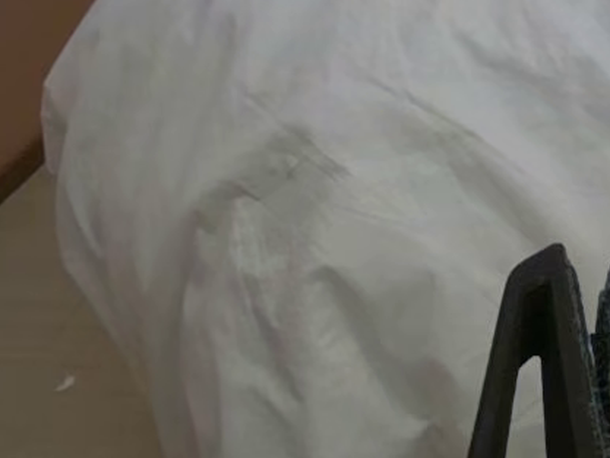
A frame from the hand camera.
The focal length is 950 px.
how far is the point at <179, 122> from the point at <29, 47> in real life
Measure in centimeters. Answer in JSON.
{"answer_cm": 121.7}

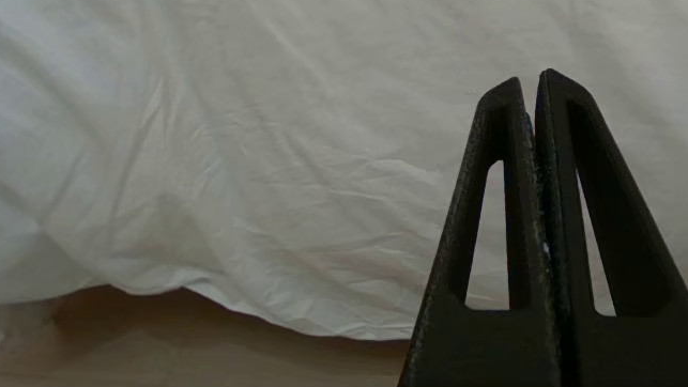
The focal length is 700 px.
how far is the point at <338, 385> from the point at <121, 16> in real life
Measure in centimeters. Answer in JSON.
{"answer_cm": 49.3}

